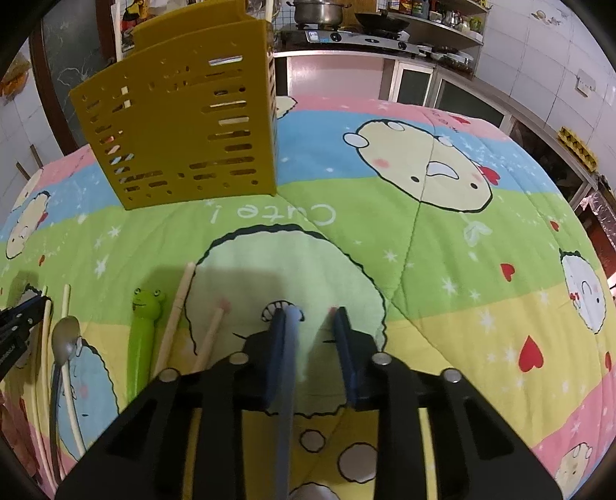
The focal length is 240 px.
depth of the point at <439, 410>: 0.05 m
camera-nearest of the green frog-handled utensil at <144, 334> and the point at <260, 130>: the green frog-handled utensil at <144, 334>
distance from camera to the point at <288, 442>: 0.08 m
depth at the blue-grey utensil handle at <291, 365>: 0.11 m
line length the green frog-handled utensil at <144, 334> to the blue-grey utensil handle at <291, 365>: 0.08 m
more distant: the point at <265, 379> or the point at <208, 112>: the point at <208, 112>
